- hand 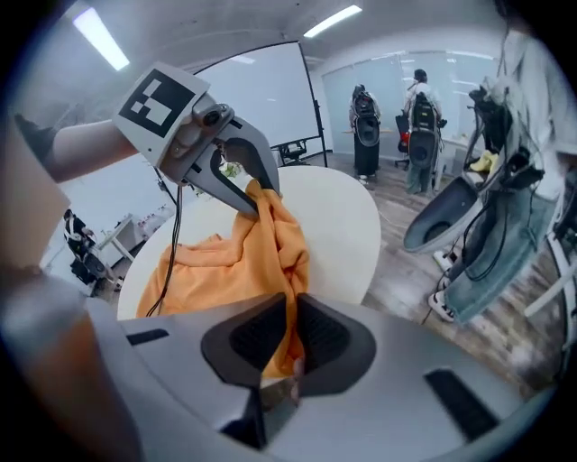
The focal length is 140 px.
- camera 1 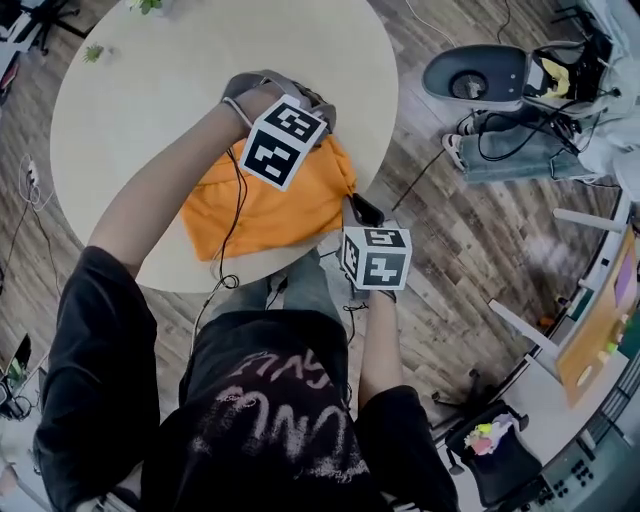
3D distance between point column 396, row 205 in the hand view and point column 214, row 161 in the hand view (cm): 189.3
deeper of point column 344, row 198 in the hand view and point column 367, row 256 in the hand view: point column 344, row 198 in the hand view
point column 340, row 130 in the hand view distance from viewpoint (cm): 319.8
